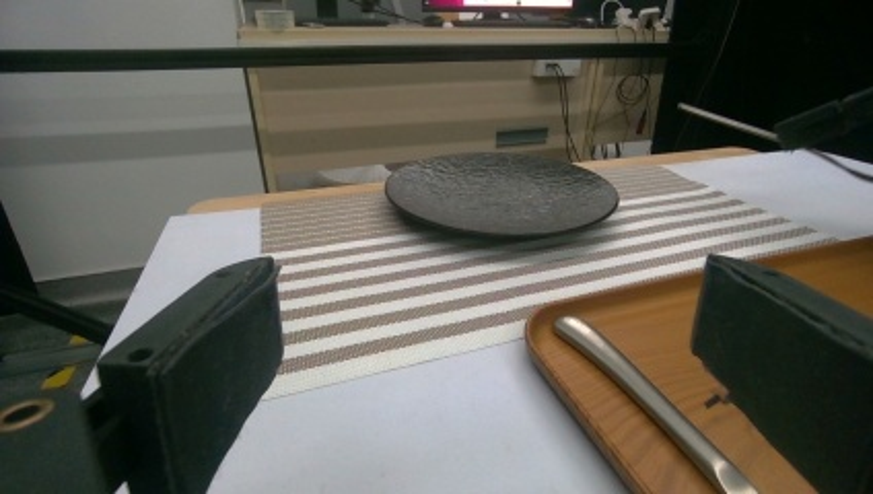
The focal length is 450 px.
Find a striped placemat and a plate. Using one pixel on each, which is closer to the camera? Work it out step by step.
Striped placemat: at (404, 293), depth ≈ 28.9 cm
Plate: at (495, 194), depth ≈ 43.0 cm
Comparison: 28.9 < 43.0
Closer to the camera: striped placemat
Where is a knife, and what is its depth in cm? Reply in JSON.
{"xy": [577, 334], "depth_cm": 24.0}
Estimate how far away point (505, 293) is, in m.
0.288
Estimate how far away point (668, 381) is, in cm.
21.6
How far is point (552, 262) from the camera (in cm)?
32.5
